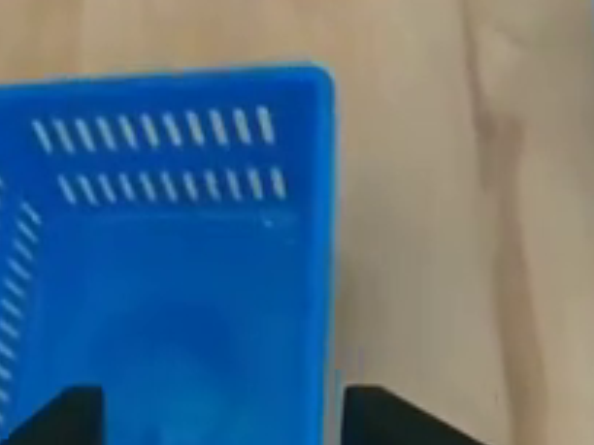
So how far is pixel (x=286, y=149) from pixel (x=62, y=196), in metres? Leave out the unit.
0.077
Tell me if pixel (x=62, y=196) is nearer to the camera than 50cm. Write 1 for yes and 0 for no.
1
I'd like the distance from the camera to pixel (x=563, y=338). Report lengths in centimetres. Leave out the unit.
27.7
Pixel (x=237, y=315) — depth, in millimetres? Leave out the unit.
290
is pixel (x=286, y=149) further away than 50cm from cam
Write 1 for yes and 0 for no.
0
